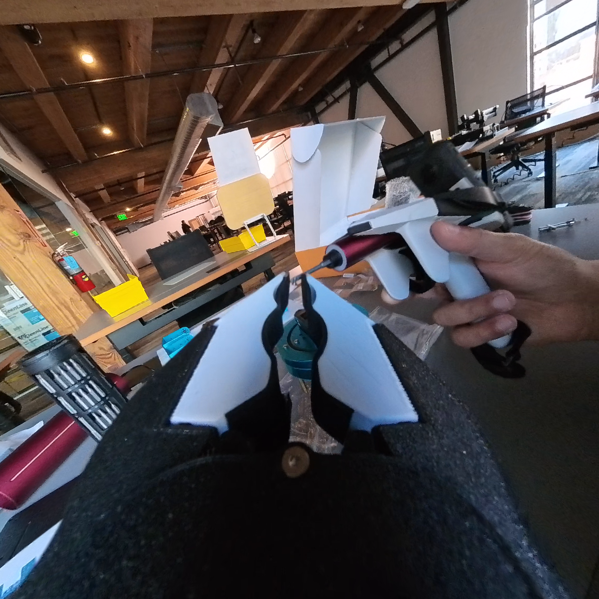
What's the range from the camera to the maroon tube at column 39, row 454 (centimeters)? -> 35.6 centimeters
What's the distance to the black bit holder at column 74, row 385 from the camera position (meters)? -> 0.302 meters
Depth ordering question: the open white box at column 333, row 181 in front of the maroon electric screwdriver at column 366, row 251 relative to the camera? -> no
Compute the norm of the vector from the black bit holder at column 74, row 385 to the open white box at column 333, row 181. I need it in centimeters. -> 73.6 centimeters
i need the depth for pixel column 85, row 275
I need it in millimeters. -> 2178 millimeters
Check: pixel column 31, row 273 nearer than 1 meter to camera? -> no
